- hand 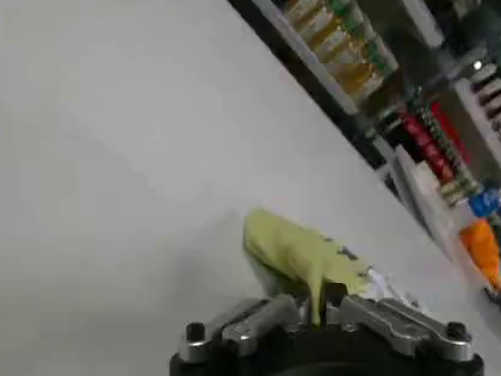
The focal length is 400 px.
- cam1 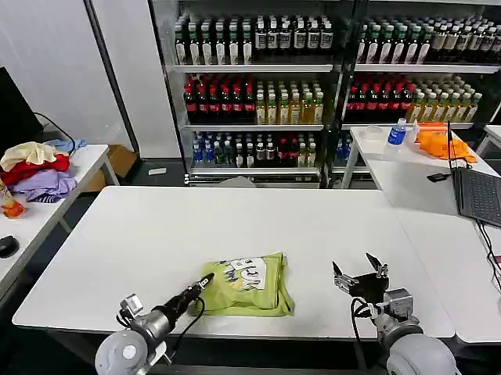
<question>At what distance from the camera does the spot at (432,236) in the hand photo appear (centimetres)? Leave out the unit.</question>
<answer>98.1</answer>
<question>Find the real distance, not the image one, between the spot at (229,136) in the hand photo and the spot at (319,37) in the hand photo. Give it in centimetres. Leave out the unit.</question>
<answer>106.0</answer>
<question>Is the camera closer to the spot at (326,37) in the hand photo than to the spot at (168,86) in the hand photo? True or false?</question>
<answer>False.</answer>
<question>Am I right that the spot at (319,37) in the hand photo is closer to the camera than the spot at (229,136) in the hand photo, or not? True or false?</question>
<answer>False.</answer>
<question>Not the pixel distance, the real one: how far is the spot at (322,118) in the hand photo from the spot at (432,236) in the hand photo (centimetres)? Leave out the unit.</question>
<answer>57.5</answer>
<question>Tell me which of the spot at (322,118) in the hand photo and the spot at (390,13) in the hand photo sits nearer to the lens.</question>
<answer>spot at (322,118) in the hand photo</answer>
